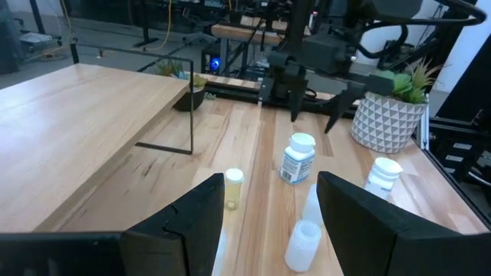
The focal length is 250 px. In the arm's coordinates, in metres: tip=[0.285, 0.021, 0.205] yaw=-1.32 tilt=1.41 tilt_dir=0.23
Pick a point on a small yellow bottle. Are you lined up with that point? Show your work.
Small yellow bottle: pixel (234, 175)
Where the gripper would land if it went straight down: below the image
Gap right in the image ≈ -0.010 m
Gap up in the image ≈ 0.197 m
Image right, in the arm's axes = (cos(yaw), sin(yaw)) = (cos(-1.32), sin(-1.32)) = (0.248, -0.969)
Image up, in the arm's axes = (-sin(yaw), cos(yaw)) = (0.969, 0.248)
Move = gap right * image right + gap up * image up = -0.010 * (0.248, -0.969) + 0.197 * (0.969, 0.248) = (0.188, 0.059) m
Goal = tip + move = (0.285, 0.021) + (0.188, 0.059) = (0.473, 0.080) m
Distance to move = sqrt(0.188^2 + 0.059^2) = 0.197 m
Lined up (within 0.02 m)? 0.197 >= 0.02, so no
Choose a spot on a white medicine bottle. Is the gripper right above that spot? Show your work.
White medicine bottle: pixel (299, 154)
Where the gripper would land if it went straight down: below the image
Gap right in the image ≈ 0.095 m
Gap up in the image ≈ 0.265 m
Image right, in the arm's axes = (cos(yaw), sin(yaw)) = (cos(-1.32), sin(-1.32)) = (0.248, -0.969)
Image up, in the arm's axes = (-sin(yaw), cos(yaw)) = (0.969, 0.248)
Move = gap right * image right + gap up * image up = 0.095 * (0.248, -0.969) + 0.265 * (0.969, 0.248) = (0.280, -0.026) m
Goal = tip + move = (0.285, 0.021) + (0.280, -0.026) = (0.565, -0.005) m
Distance to move = sqrt(0.280^2 + (-0.026)^2) = 0.281 m
Lined up (within 0.02 m)? 0.281 >= 0.02, so no
